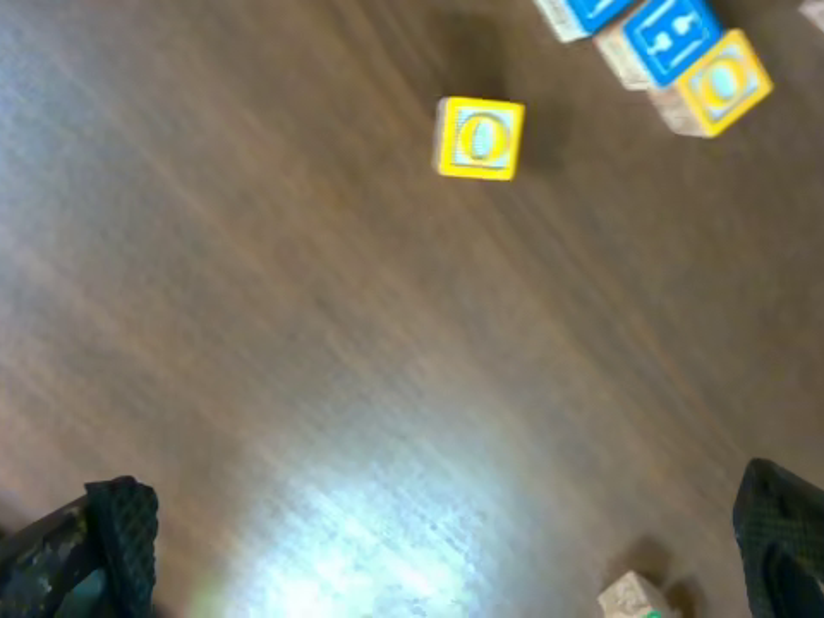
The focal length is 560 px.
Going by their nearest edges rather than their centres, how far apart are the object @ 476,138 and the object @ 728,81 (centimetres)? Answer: roughly 6.2 cm
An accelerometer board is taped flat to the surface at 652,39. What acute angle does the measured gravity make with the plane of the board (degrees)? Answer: roughly 88 deg
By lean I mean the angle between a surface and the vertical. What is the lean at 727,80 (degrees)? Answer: roughly 89 deg
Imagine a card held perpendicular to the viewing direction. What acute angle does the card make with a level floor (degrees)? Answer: roughly 19 deg
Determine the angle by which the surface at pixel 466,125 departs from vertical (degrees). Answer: roughly 87 deg
